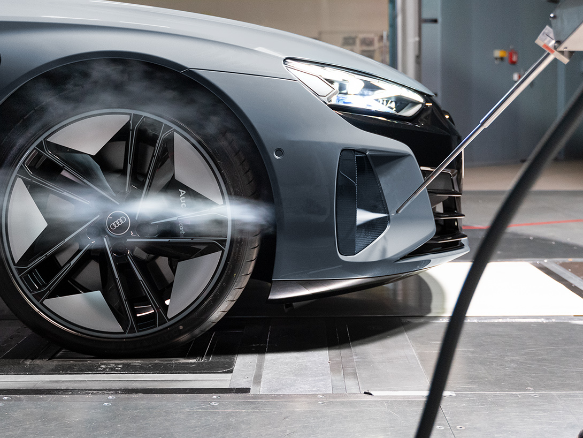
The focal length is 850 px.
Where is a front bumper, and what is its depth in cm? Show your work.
Location: (319, 175)
Edges: (204, 70), (418, 269)
Apparent size = sqrt((418 - 204)^2 + (269 - 70)^2) = 292 px
Physical size: about 72.9 cm
Distance from the camera = focal length * physical size / apparent size = 850 * 72.9 / 292 = 212.2 cm
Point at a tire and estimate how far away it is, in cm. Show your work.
Location: (122, 211)
Edges: (85, 353), (157, 69)
Apparent size = sqrt((157 - 85)^2 + (353 - 69)^2) = 293 px
Physical size: about 73.3 cm
Distance from the camera = focal length * physical size / apparent size = 850 * 73.3 / 293 = 212.6 cm
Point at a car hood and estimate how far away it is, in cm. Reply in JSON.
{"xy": [111, 16], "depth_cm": 214.2}
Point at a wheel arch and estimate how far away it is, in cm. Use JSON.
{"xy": [13, 112], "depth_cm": 212.1}
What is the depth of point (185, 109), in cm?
211.1
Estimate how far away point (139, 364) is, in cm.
216.7
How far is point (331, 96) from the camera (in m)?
2.148
